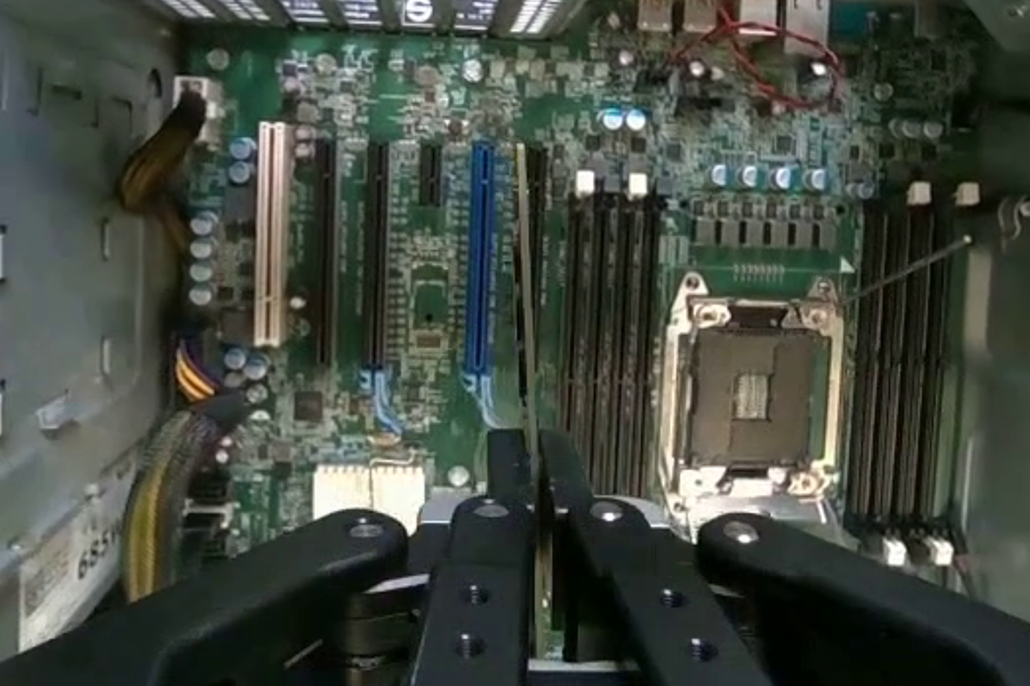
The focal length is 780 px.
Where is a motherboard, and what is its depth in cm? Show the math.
Position in the image: (364, 166)
Edges: (185, 288), (862, 256)
Apparent size = √((862 - 185)² + (288 - 256)²) = 678 px
Physical size ≈ 27.9 cm
Distance from the camera = focal length × physical size / apparent size = 780 × 27.9 / 678 = 32.1 cm
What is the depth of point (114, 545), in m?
0.269
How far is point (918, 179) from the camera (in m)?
0.323
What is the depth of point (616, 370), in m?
0.318
